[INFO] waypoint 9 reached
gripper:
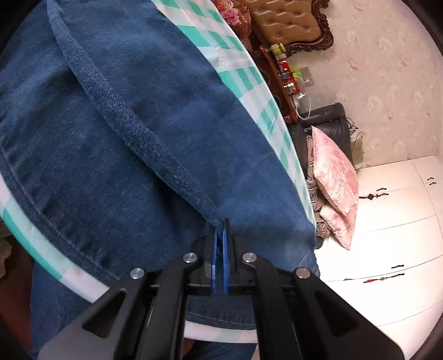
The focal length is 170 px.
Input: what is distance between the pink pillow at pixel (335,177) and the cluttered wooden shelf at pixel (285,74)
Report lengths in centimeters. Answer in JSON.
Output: {"result_cm": 79.7}
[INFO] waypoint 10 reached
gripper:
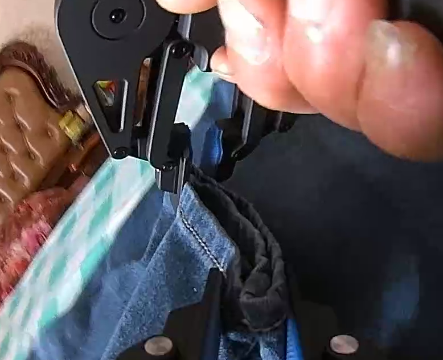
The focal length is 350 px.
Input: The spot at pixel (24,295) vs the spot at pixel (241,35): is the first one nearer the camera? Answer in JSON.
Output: {"result": false}
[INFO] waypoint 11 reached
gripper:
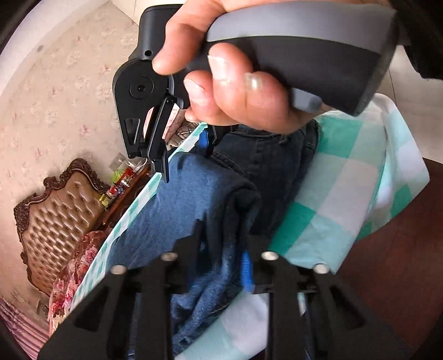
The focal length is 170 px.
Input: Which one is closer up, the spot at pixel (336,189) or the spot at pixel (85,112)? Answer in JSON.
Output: {"result": "spot at pixel (336,189)"}
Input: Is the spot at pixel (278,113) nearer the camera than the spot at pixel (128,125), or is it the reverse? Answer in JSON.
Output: {"result": "spot at pixel (278,113)"}
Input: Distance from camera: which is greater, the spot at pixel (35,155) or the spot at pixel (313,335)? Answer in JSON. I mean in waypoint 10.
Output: {"result": "spot at pixel (35,155)"}
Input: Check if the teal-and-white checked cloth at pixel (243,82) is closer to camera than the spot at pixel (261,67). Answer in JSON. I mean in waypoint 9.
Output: {"result": true}
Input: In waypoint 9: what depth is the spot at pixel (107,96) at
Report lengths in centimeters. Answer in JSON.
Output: {"result_cm": 8.2}
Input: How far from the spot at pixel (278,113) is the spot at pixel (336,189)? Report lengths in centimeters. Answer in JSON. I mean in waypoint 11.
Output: {"result_cm": 9.0}
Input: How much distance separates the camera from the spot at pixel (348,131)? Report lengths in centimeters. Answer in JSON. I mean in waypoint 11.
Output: {"result_cm": 13.4}
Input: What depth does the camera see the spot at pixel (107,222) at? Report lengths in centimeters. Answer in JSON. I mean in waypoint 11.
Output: {"result_cm": 106.0}
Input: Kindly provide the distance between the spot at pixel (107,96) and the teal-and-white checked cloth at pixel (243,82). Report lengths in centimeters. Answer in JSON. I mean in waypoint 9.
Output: {"result_cm": 29.4}
